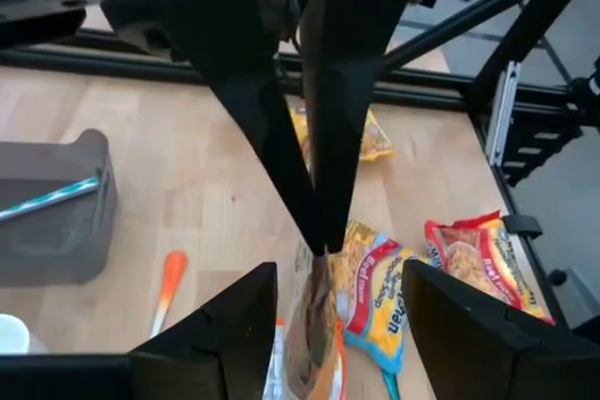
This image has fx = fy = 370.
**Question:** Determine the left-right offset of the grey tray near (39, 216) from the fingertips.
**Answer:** 28.7 centimetres to the left

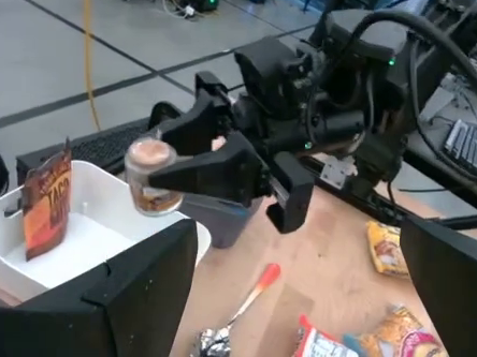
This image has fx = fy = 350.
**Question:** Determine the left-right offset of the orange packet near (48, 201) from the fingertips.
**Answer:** 22.7 centimetres to the left

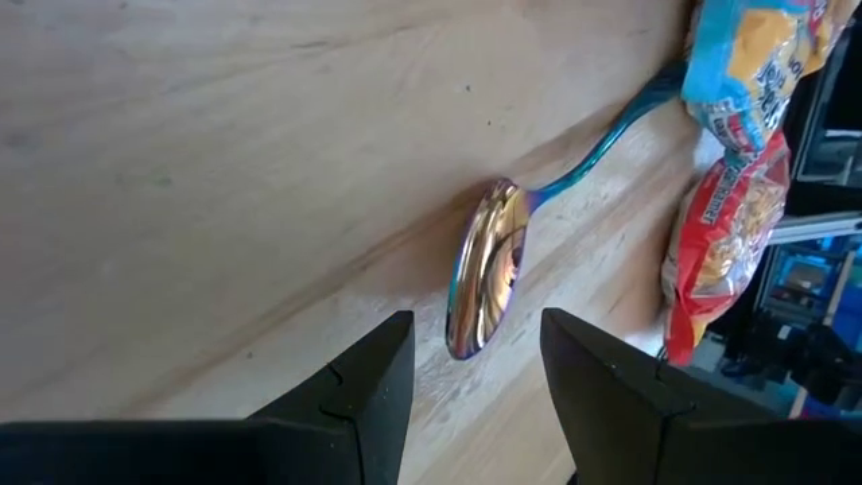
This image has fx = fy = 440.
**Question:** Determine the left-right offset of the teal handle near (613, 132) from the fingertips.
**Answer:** 6.4 centimetres to the right

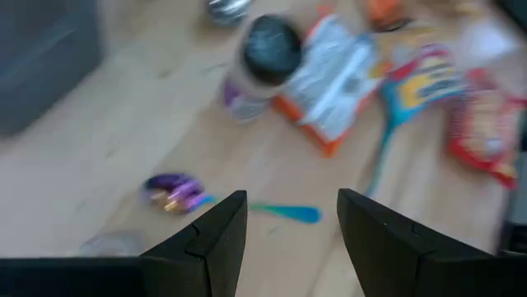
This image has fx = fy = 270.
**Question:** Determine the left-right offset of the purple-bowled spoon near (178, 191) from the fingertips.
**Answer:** 8.2 centimetres to the left

